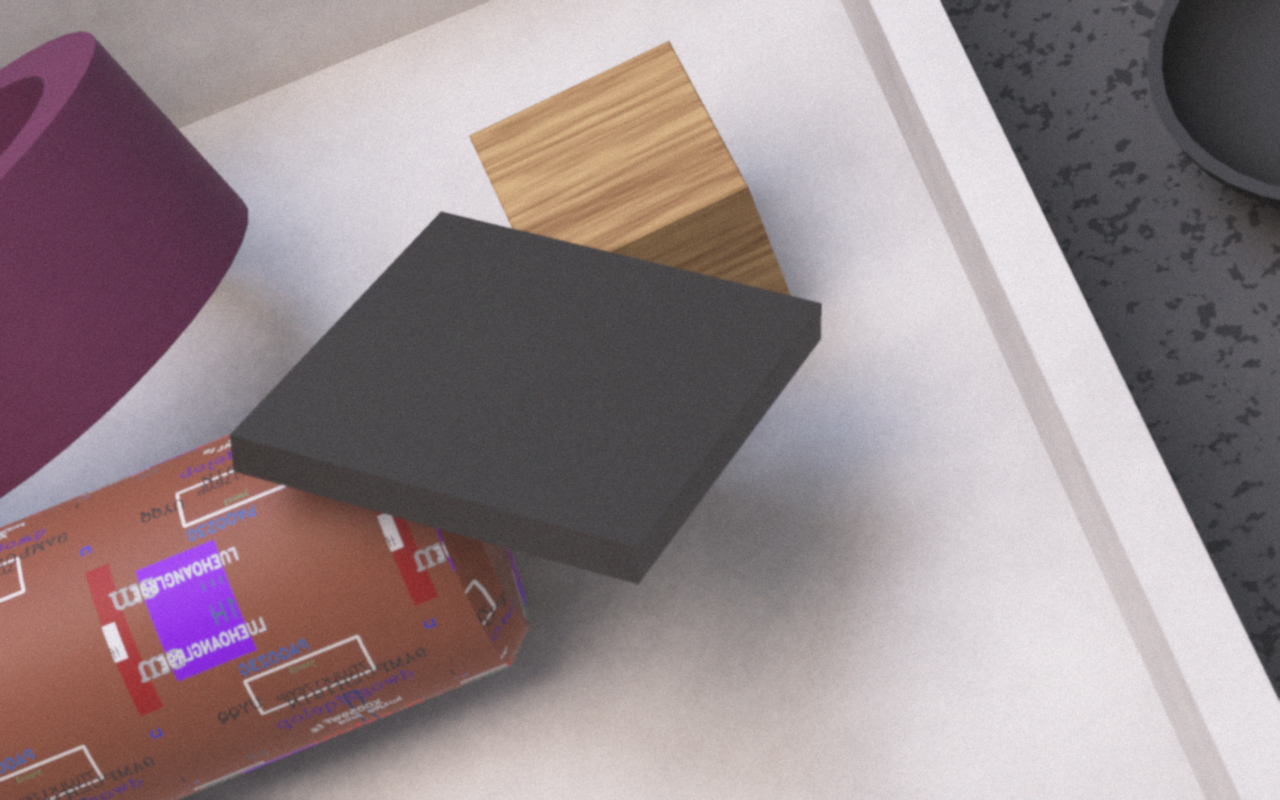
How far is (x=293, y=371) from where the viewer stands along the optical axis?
65.8 centimetres

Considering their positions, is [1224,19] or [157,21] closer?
[1224,19]

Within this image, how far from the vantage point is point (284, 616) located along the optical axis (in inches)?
25.86

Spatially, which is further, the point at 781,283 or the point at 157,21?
the point at 157,21

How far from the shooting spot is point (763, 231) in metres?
0.71

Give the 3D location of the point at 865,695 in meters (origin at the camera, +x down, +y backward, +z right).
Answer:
(0.057, -0.674, 0.043)

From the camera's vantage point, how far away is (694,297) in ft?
2.21

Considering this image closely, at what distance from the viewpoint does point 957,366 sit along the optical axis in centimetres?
71.4

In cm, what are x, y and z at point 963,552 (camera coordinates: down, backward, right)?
(3.0, -68.7, 6.3)

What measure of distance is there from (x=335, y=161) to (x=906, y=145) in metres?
0.13

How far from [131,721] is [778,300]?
14.6 cm

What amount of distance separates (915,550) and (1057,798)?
2.54 inches

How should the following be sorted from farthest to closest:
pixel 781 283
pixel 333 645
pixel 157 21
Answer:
pixel 157 21 → pixel 781 283 → pixel 333 645

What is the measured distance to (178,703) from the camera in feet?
2.17

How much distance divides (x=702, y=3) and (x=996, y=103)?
77 millimetres

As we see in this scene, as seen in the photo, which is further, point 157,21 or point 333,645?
point 157,21

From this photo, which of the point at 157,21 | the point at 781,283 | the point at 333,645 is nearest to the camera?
the point at 333,645

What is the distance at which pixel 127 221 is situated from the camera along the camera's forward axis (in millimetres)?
699

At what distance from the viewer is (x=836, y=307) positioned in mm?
731

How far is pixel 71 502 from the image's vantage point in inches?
26.84

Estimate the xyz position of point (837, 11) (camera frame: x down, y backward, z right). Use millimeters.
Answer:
(-86, -780, 44)

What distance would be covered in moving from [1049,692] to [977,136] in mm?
106

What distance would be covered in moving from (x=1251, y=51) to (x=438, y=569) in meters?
0.21
